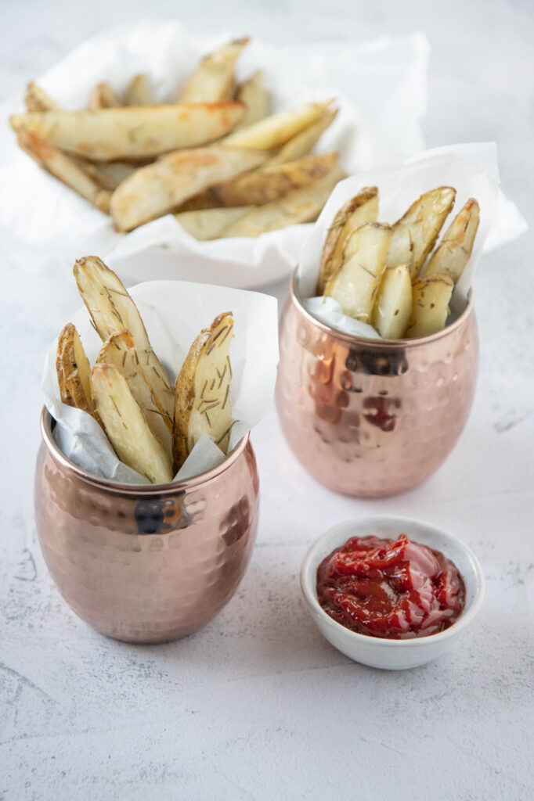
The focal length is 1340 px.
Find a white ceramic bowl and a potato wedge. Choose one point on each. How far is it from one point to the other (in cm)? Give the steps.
White ceramic bowl: at (379, 644), depth: about 51.3 cm
Potato wedge: at (131, 128), depth: about 74.5 cm
Gap across the image: about 27.1 cm
Depth gap = 74.5 - 51.3 = 23.2 cm
Straight-line distance = sqrt(gap across the image^2 + depth gap^2) = sqrt(27.1^2 + 23.2^2) = 35.7 cm
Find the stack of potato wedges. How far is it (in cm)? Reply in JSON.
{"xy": [189, 153], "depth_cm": 71.2}
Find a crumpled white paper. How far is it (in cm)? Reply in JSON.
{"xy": [172, 346], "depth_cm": 55.0}
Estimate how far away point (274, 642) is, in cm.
55.3
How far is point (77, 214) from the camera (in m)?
0.720
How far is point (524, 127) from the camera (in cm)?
92.9
